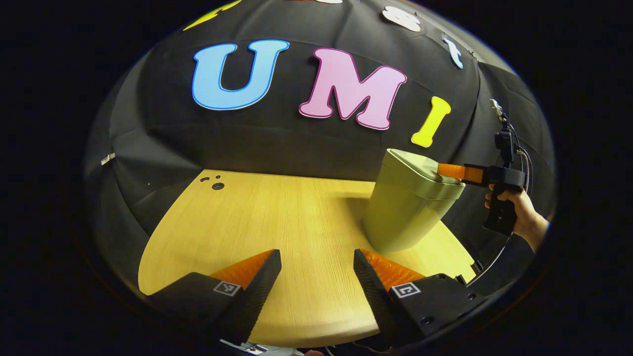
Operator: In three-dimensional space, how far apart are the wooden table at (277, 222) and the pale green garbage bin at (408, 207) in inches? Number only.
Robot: 14.7
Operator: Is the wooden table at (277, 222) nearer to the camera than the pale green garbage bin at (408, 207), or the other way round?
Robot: pale green garbage bin
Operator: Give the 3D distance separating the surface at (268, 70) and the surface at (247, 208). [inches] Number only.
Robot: 20.5
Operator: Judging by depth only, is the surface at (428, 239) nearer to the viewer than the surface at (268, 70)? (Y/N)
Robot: N.
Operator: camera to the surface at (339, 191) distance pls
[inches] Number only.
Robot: 27.1
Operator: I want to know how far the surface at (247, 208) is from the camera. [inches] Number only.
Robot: 19.4
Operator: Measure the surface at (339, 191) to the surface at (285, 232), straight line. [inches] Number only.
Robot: 13.4
